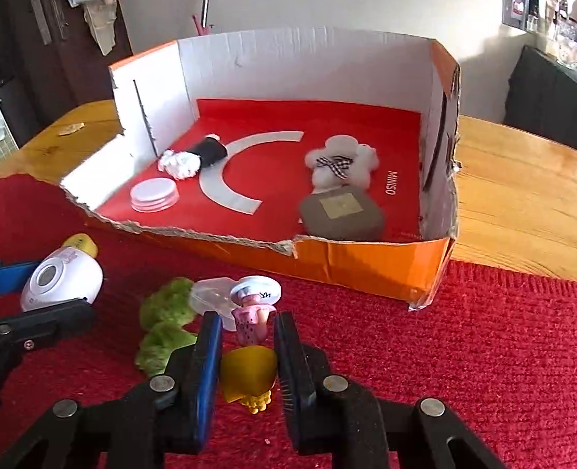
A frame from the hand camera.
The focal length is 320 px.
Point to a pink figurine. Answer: x=253, y=309
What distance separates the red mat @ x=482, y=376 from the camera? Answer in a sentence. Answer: Looking through the camera, the red mat @ x=482, y=376 is about 13.4 cm away.
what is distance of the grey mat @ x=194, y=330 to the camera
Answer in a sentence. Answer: I'd need a view that shows the grey mat, and this one doesn't.
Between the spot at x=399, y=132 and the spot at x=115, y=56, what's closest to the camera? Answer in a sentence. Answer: Of the spot at x=399, y=132 and the spot at x=115, y=56, the one in front from the camera's view is the spot at x=399, y=132.
